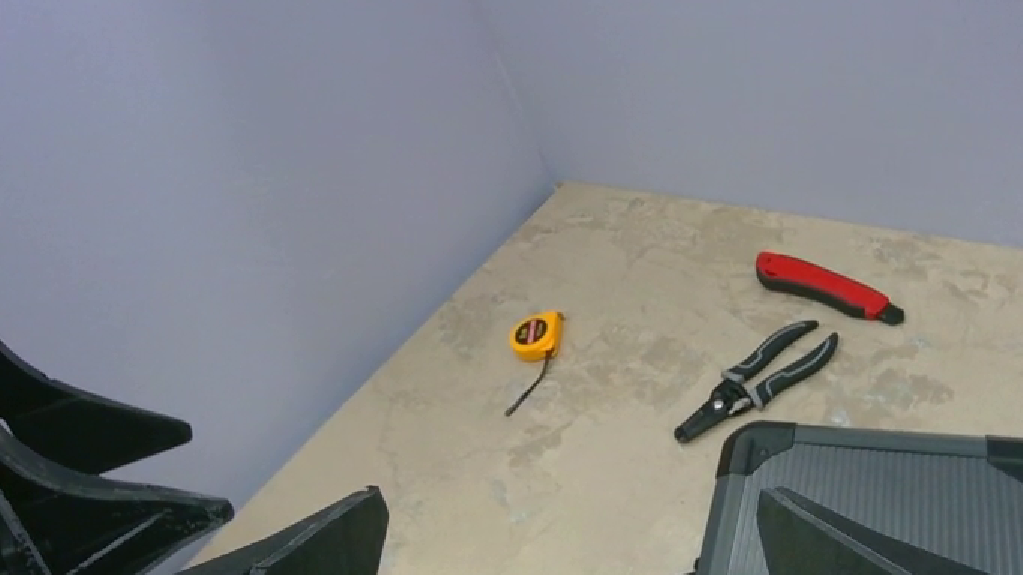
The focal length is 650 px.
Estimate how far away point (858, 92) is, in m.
0.596
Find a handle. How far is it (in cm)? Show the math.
Position in the image: (788, 275)
Edge pixels: (756, 265), (903, 313)
Apparent size = √((903 - 756)² + (313 - 265)²) = 155 px
Actual size ≈ 14.8 cm
Depth = focal length · actual size / apparent size = 650 · 14.8 / 155 = 62.1 cm
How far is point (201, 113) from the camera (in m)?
0.637
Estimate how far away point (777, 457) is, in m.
0.430
